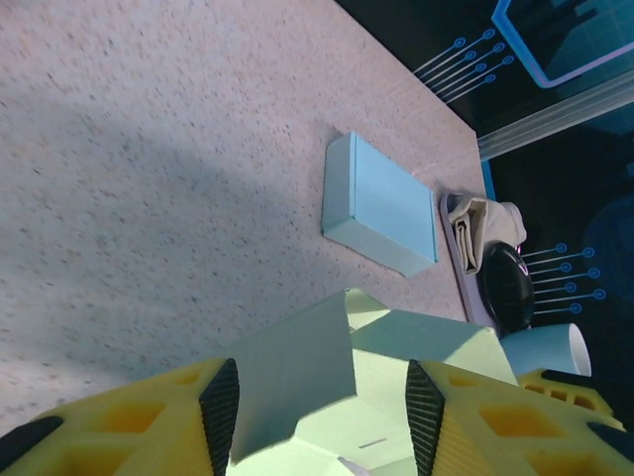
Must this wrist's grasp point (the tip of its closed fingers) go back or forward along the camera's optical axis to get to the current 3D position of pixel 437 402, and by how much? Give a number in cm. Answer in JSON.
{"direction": "back", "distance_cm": 2.2}

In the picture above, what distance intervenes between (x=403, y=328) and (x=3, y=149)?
24.2 centimetres

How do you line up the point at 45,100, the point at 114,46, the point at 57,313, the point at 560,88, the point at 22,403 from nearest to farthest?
the point at 22,403
the point at 57,313
the point at 45,100
the point at 114,46
the point at 560,88

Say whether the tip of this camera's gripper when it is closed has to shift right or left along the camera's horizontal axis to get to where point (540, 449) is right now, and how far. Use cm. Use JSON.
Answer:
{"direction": "right", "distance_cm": 3.1}

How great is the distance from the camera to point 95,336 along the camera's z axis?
227 mm

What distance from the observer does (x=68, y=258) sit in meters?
0.23

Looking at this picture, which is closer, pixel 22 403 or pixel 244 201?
pixel 22 403

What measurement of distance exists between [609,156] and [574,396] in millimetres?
660

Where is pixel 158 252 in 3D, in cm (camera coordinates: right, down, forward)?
(-11.0, 1.0, 26.8)

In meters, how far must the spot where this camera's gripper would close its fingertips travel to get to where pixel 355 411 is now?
0.16

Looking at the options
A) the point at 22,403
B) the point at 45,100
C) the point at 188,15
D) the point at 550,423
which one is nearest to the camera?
the point at 550,423

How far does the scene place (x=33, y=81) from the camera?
0.789 ft

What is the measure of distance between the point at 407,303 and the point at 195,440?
0.42 m

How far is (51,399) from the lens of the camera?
20.5cm

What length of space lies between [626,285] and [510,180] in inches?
11.14

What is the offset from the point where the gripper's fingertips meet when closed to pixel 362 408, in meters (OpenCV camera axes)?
(0.026, 0.068, 0.138)

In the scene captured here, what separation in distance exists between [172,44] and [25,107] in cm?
13.5

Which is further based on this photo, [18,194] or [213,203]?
[213,203]

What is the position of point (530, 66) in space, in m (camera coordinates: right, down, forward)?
(0.367, -0.293, 0.656)

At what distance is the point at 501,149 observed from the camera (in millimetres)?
806

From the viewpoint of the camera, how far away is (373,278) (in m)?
0.43

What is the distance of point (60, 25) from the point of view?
0.26 m

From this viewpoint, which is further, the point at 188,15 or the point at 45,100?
the point at 188,15

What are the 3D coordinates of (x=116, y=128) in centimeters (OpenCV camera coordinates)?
(-14.2, -7.7, 27.0)

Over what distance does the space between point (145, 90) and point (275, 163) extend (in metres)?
0.13

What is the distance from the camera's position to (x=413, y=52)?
62.6 centimetres

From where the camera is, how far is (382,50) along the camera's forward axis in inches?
23.70
